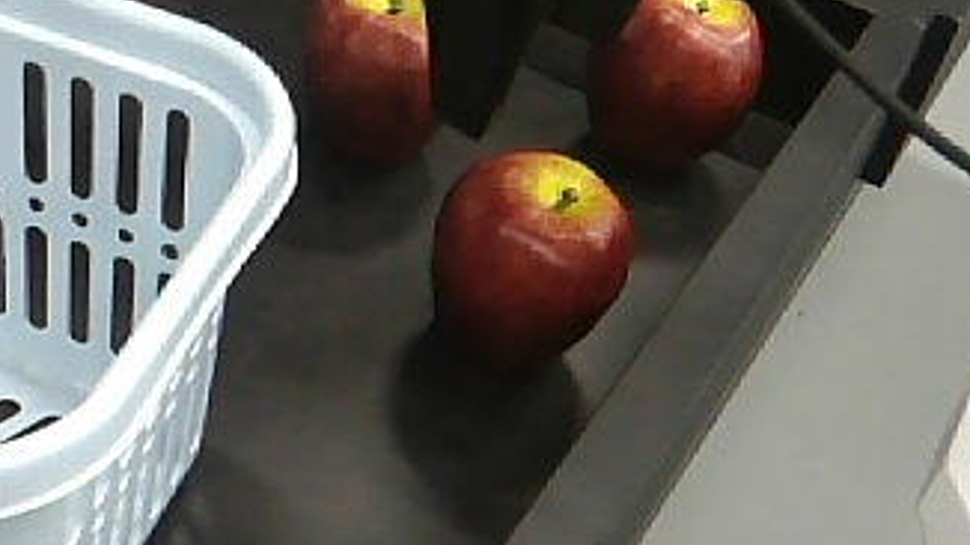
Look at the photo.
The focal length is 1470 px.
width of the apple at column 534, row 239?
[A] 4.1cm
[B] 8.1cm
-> [B]
